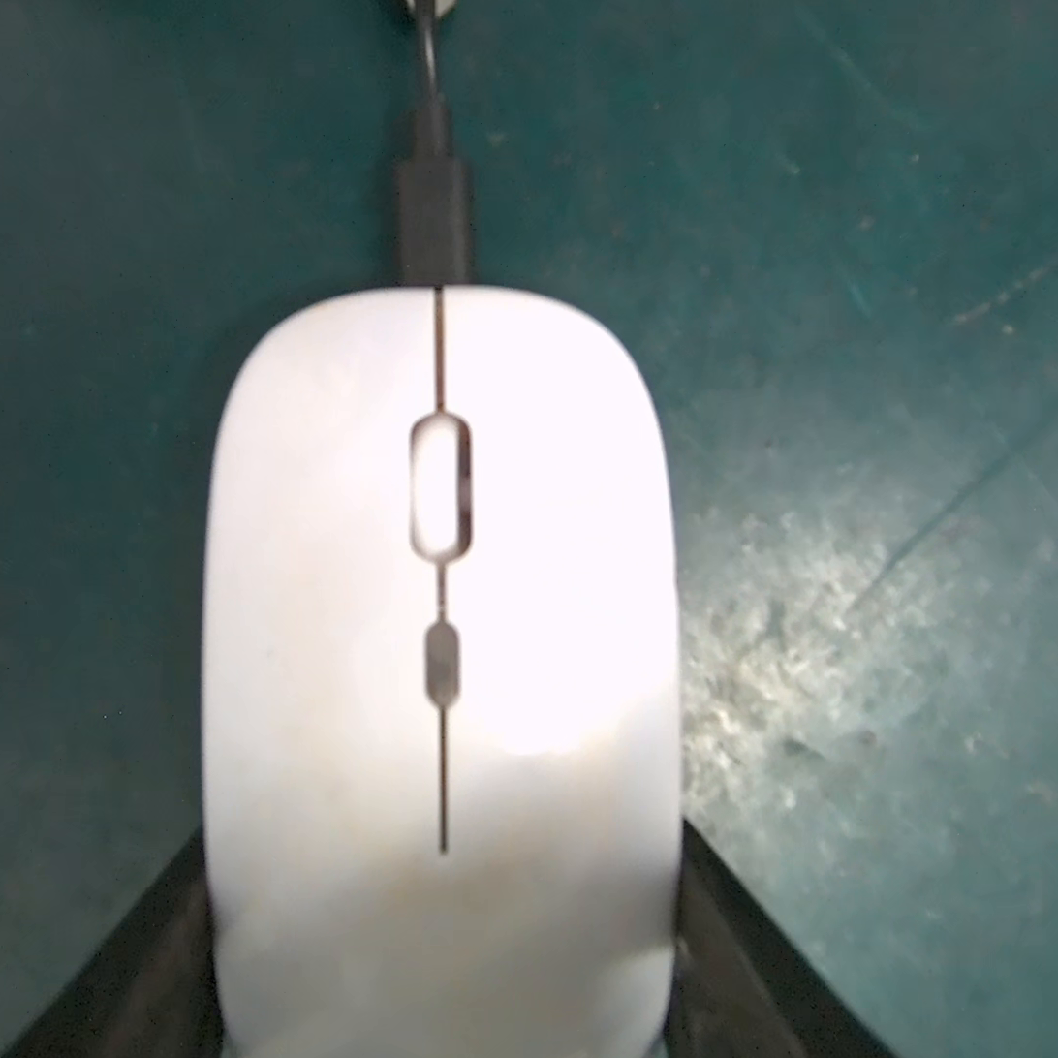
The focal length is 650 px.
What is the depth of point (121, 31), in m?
0.093
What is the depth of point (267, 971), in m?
0.078
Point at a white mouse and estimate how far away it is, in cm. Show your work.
Pixel: (333, 473)
Edge pixels: (202, 685), (677, 685)
Size in pixels = 677 - 202 = 475 px
True size ≈ 5.9 cm
Distance from the camera = focal length * true size / size in pixels = 650 * 5.9 / 475 = 8.1 cm
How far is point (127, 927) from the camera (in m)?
0.077
